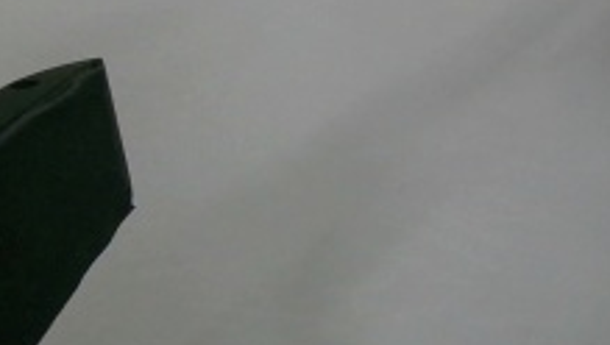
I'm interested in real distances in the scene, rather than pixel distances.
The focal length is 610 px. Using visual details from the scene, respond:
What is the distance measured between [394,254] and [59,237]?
0.383 feet

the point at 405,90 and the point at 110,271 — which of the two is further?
the point at 405,90

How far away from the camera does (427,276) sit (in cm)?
18.0

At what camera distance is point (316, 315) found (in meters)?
0.170

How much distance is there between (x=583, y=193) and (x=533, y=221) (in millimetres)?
25

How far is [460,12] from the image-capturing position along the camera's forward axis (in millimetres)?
231

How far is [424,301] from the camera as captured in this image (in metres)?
0.176

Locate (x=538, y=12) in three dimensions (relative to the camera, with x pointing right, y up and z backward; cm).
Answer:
(9.8, 6.7, -24.0)

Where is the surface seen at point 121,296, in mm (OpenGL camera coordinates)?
(-46, -32, -165)

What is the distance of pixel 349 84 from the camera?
0.679 feet

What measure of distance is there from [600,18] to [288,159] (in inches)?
6.17

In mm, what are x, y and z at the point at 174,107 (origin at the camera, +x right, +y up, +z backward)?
(-39, 20, -193)

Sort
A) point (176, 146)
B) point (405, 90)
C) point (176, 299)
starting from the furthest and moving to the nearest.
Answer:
point (405, 90) → point (176, 146) → point (176, 299)

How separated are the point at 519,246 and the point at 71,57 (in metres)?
0.152

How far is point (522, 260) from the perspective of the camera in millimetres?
187

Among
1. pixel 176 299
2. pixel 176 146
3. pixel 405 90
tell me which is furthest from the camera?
pixel 405 90

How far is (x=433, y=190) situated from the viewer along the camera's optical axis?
7.61 inches

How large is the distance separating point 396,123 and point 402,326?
0.068 metres

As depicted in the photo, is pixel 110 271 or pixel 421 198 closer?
pixel 110 271

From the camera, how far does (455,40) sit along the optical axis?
0.224 metres

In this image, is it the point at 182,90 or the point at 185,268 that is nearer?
the point at 185,268

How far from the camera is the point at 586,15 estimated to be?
0.800 feet

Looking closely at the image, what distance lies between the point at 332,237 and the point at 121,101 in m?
0.076
